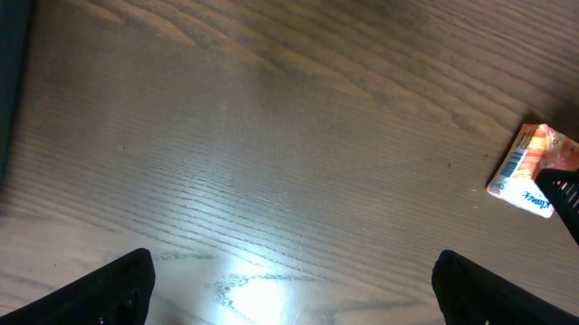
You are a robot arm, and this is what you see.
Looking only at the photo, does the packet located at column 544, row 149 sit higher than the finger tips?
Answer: yes
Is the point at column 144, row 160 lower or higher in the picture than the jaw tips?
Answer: higher
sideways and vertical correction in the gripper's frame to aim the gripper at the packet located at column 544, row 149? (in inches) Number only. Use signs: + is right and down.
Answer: (8.9, 1.2)
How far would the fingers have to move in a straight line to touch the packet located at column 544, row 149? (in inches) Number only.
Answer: 11.2
